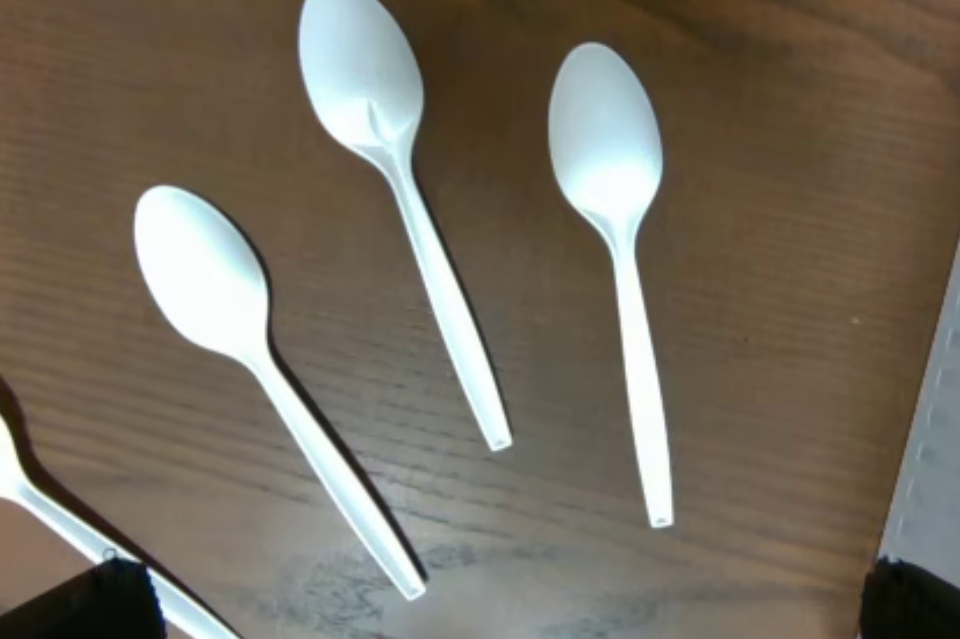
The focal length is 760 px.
Q1. How far are the fingers' ends from the white spoon at (600, 115) (mm)?
A1. It's 193 mm.

